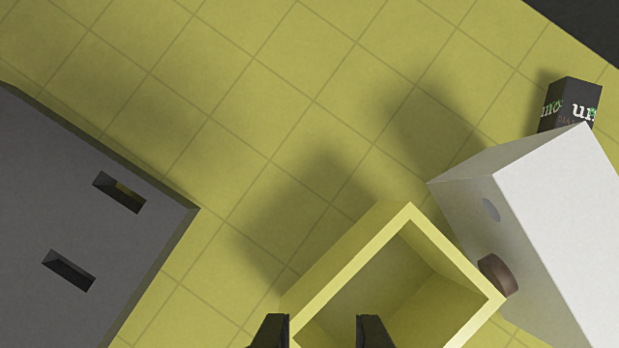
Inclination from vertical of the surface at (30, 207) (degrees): 90 degrees
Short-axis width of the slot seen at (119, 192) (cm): 1 cm
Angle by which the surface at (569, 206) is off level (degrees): 0 degrees
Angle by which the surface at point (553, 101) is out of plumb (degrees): 0 degrees
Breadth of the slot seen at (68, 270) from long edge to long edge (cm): 1 cm
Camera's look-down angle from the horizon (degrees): 86 degrees
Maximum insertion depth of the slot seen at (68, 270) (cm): 2 cm
